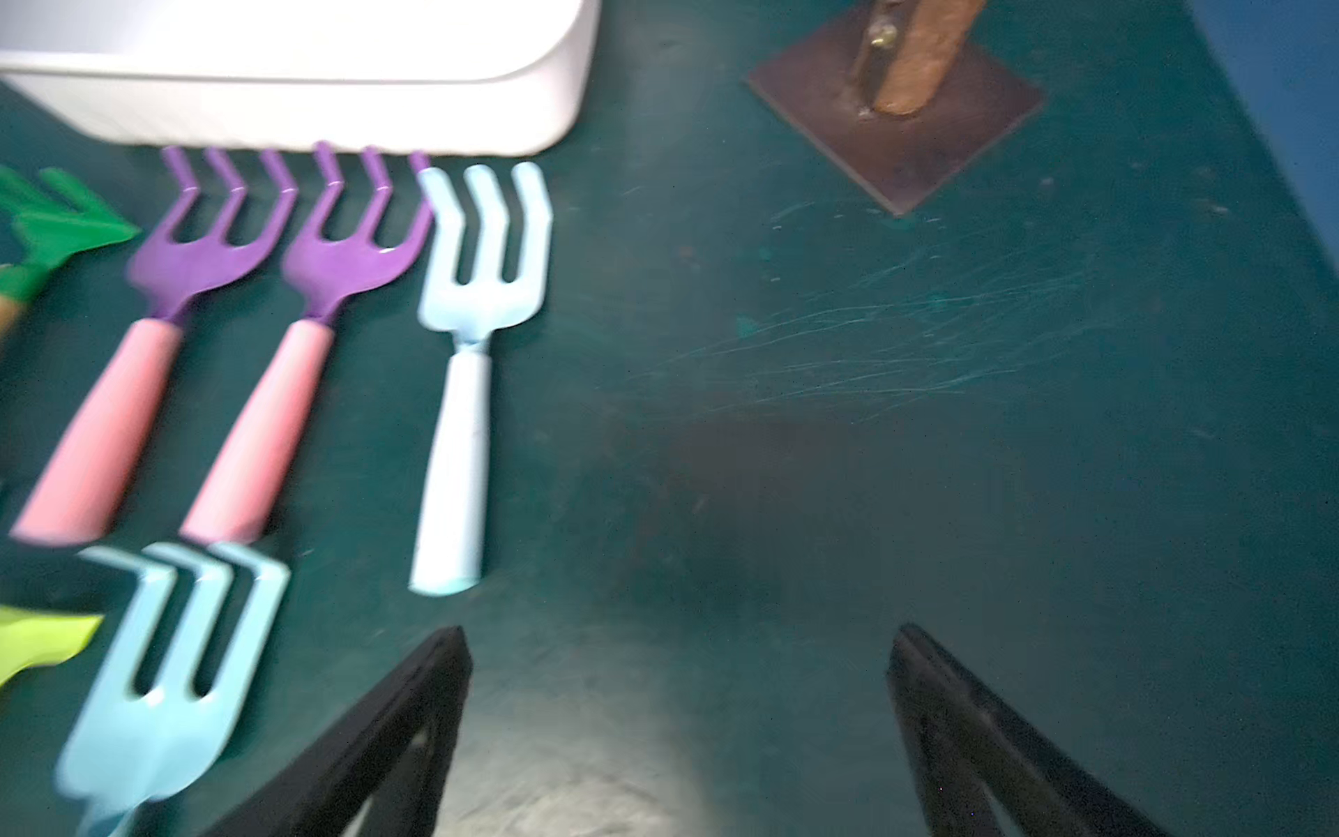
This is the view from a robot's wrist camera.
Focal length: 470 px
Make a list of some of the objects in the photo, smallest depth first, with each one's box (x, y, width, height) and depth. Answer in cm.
1. light blue hand fork: [56, 543, 233, 294], 19.7 cm
2. purple hand rake: [181, 143, 251, 401], 21.4 cm
3. brown metal trowel: [748, 0, 295, 216], 29.4 cm

